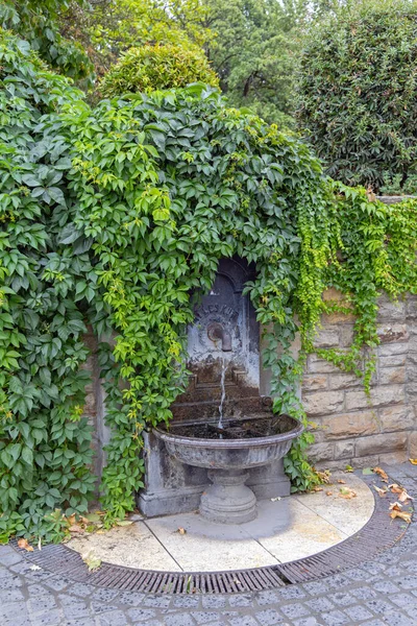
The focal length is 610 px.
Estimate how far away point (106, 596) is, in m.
3.182
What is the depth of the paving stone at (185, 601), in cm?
313.1
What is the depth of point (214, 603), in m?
3.129
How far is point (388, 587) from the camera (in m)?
3.250
